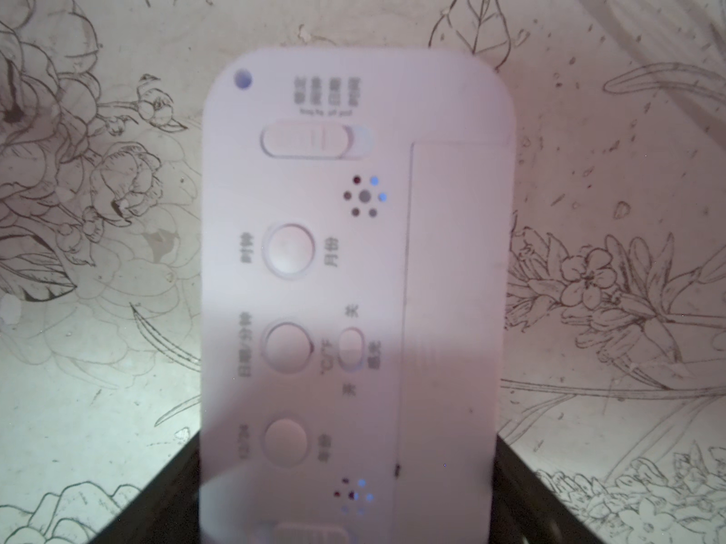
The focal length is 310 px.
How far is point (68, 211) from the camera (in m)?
0.125
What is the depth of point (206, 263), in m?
0.075
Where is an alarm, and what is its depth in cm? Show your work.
Position in the image: (314, 291)
Opposite edges: (201, 295), (505, 298)
Size in the image = sqrt((505 - 201)**2 + (298 - 295)**2) = 304 px
Actual size ~ 7.4 cm
Distance from the camera = focal length * actual size / size in the image = 310 * 7.4 / 304 = 7.5 cm
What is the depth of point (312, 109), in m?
0.072
